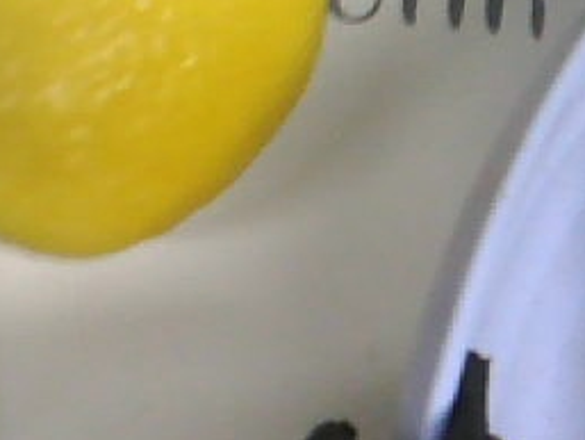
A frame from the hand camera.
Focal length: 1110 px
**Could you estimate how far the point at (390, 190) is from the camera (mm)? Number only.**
235

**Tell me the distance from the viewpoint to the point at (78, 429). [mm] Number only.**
199

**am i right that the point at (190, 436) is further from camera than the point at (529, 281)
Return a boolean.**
True

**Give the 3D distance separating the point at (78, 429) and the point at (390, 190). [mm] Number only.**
80

